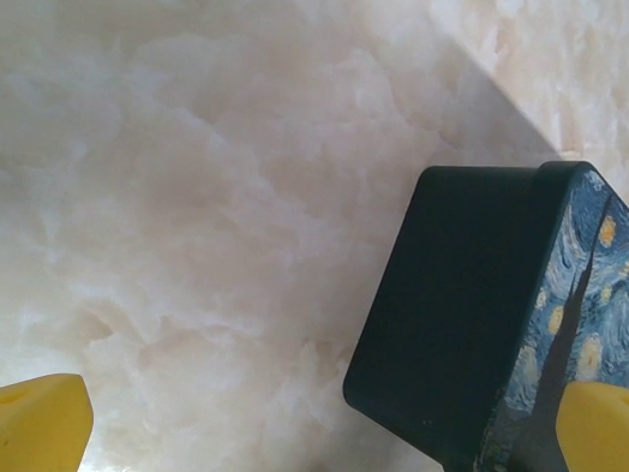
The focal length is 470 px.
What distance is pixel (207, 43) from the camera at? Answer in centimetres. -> Somewhere near 16.0 cm.
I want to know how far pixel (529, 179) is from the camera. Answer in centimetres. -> Looks like 18.1 cm.
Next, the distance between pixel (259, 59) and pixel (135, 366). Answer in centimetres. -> Estimated: 11.7 cm.
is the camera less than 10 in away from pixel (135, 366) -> yes
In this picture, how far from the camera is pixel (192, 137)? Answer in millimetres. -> It's about 162 mm away.
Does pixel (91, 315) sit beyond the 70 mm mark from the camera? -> yes
